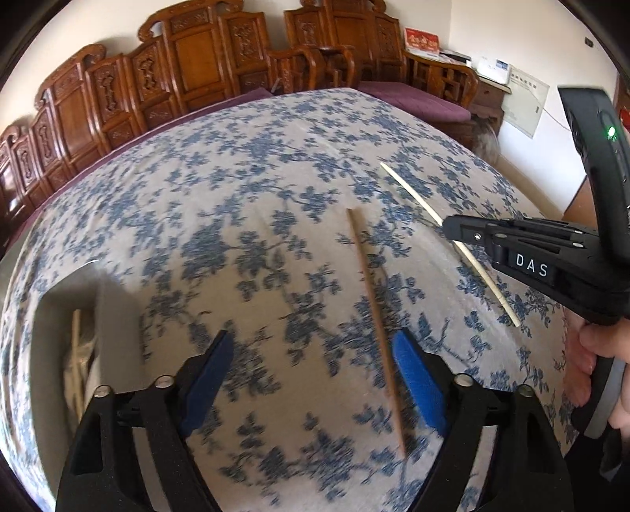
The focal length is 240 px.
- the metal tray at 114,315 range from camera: 12.8cm
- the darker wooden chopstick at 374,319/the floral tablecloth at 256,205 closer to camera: The darker wooden chopstick
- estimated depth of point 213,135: 36.4cm
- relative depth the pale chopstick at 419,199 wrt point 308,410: 10.2cm
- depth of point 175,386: 6.7cm
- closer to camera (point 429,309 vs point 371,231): Point 429,309
